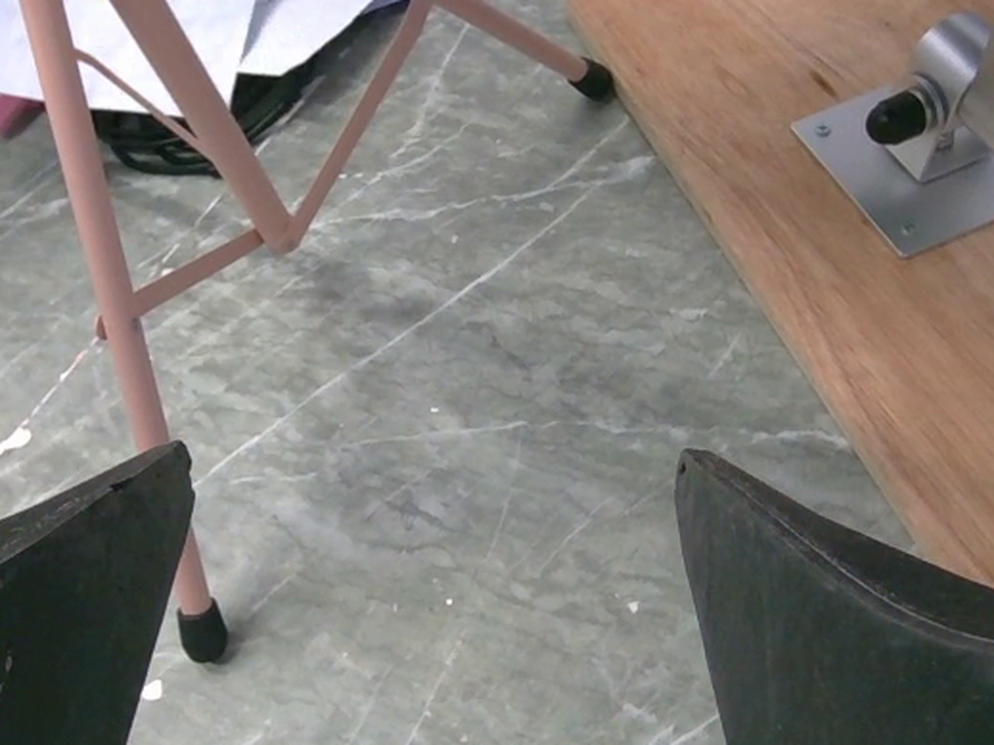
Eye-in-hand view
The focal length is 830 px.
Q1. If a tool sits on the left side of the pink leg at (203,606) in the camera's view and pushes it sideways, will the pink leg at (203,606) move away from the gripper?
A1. no

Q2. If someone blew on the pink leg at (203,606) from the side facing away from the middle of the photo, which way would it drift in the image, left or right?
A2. right

